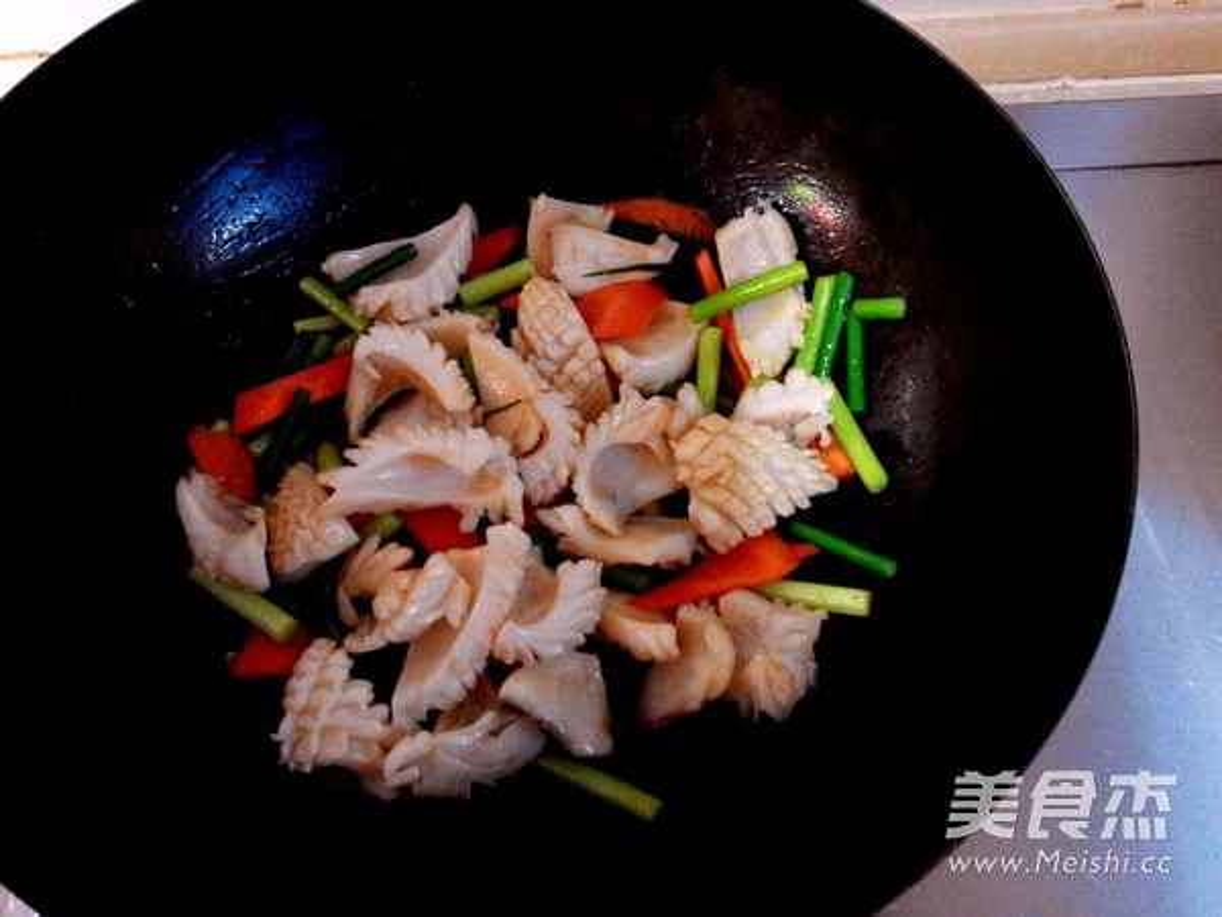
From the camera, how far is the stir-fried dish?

46.5 cm

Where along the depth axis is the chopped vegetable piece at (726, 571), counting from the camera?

45.9 cm

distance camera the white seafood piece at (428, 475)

46.2 cm

